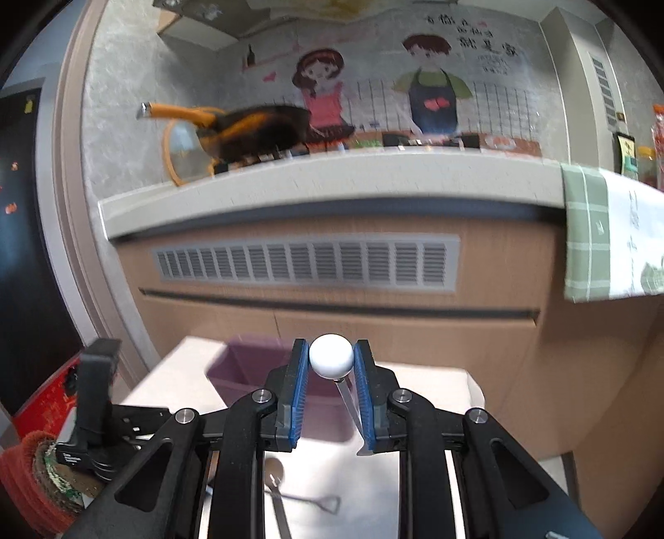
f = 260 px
**Question:** Where along the depth axis is point (x=162, y=314), counting from the camera?
**Answer:** 56.1 cm

**Question:** Given point (x=221, y=281) and point (x=236, y=412), return the one farther from the camera.
**Answer:** point (x=221, y=281)

**Question:** Distance from camera to point (x=201, y=135): does it exceed 26 cm?
**Answer:** yes

